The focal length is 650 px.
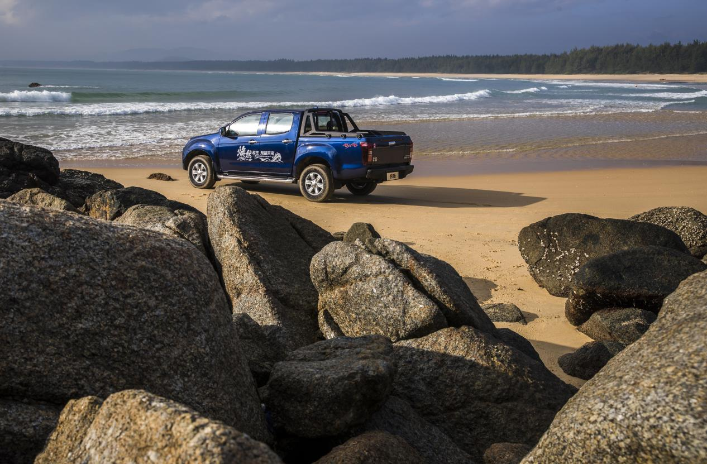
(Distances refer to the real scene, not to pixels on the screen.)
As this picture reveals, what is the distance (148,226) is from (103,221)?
301 centimetres

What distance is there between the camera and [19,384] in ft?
8.77

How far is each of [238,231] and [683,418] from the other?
3742 millimetres

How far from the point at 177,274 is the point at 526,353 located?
9.75 ft

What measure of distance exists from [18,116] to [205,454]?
32.4 m

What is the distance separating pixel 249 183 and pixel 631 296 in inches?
421

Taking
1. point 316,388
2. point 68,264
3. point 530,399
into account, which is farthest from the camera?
point 530,399

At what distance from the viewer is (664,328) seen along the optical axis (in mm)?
2900

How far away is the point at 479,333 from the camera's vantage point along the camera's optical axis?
4227mm

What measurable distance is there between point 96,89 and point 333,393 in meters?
57.5

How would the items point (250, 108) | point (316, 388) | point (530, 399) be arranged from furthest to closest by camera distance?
point (250, 108), point (530, 399), point (316, 388)

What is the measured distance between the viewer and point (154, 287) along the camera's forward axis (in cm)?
290

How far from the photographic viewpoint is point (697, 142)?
22.6m

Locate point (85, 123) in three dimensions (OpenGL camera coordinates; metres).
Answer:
(-11.53, 4.68, -27.91)

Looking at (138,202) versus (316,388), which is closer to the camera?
(316,388)

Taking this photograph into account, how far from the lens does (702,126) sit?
28.1 meters

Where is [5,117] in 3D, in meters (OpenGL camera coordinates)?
(-15.78, 5.20, -29.50)

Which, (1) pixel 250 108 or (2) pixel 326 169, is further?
(1) pixel 250 108

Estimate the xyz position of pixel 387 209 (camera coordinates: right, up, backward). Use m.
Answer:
(0.63, 0.41, -11.84)

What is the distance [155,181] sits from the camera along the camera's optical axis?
561 inches

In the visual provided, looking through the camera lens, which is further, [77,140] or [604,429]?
[77,140]

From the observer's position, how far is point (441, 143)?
22.0m

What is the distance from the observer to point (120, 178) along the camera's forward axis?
1430 centimetres
